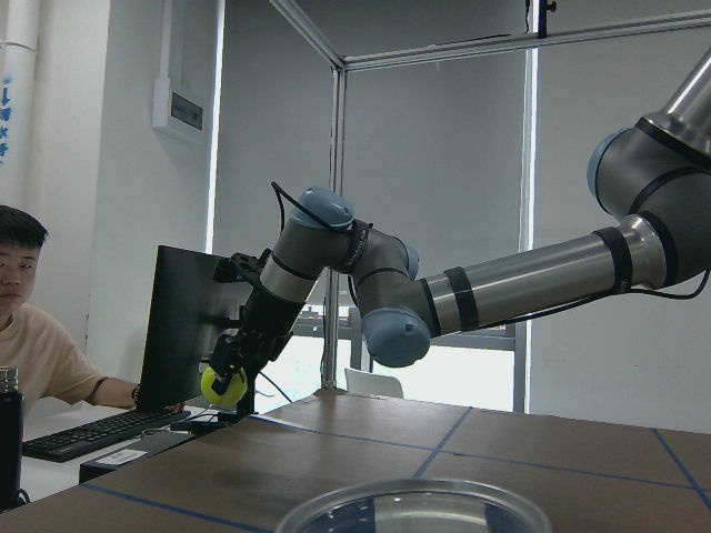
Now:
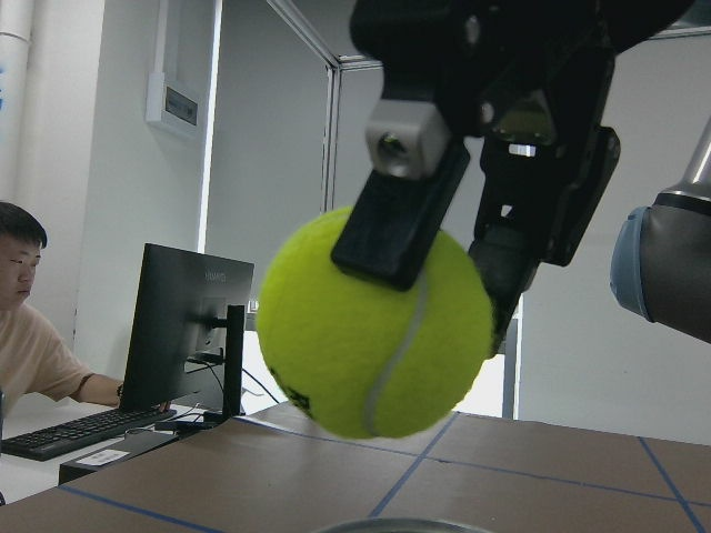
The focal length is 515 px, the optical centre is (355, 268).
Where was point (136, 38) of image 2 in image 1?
[141, 44]
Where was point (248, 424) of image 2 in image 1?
[263, 422]
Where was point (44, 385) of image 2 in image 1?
[60, 389]
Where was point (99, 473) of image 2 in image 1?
[119, 472]
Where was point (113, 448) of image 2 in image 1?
[131, 448]
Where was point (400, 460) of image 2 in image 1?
[415, 454]
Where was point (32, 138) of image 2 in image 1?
[41, 146]
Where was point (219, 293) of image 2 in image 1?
[230, 294]
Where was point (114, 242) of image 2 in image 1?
[124, 247]
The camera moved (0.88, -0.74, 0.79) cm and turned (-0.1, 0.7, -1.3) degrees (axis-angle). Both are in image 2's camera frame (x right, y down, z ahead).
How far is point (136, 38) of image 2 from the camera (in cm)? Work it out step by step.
Match in image 1: (141, 44)
Lens distortion: small
Corrected for the turn = (141, 44) rotated by (0.1, -0.7, 1.3) degrees = (139, 37)
Disparity in x = 139 − 136 = 3 px, too small to triangulate
Depth ≈ 235.9 cm
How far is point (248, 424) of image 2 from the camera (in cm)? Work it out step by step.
Match in image 1: (263, 422)
Lens distortion: small
Corrected for the turn = (263, 422) rotated by (0.1, -0.7, 1.3) degrees = (253, 419)
Disparity in x = 253 − 248 = 5 px, too small to triangulate
Depth ≈ 103.1 cm
